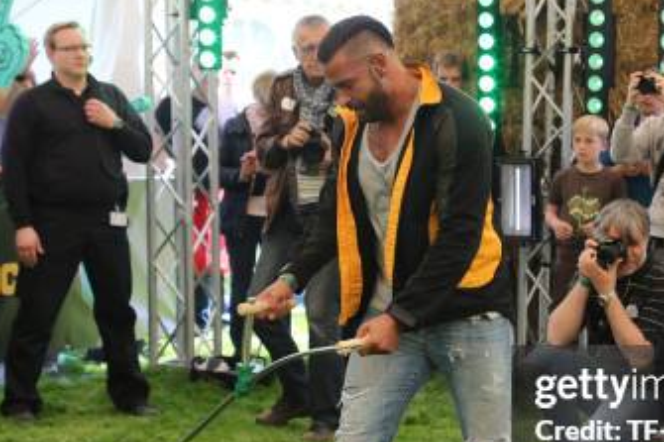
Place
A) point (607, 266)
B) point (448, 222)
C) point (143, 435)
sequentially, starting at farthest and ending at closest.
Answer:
point (143, 435)
point (607, 266)
point (448, 222)

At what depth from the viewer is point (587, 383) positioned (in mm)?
5048

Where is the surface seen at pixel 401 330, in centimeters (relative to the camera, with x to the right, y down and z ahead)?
(20, 32, 482)

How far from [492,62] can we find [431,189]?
632 cm

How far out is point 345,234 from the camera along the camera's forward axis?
5.11m

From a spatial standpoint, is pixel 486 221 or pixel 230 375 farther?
pixel 230 375

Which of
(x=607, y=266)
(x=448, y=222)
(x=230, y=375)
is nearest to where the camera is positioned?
(x=448, y=222)

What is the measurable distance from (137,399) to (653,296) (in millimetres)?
3733

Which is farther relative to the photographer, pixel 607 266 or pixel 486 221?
pixel 607 266

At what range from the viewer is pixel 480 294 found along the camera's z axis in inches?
195

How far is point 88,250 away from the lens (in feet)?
29.7

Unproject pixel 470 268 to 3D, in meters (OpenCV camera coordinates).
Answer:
(0.42, 0.14, 4.92)

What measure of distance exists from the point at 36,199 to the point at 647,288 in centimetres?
373

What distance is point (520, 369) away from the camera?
527 cm

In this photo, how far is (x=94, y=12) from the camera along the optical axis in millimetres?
12579

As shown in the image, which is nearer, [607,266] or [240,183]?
[607,266]

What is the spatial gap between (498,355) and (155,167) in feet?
20.2

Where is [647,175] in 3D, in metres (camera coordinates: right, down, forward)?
(1.88, -0.27, 9.75)

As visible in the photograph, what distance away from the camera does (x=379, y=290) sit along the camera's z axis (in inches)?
203

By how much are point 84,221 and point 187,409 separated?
1.29 metres

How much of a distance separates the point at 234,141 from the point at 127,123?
2479 millimetres

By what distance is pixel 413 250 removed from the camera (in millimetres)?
4982

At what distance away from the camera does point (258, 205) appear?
9989mm
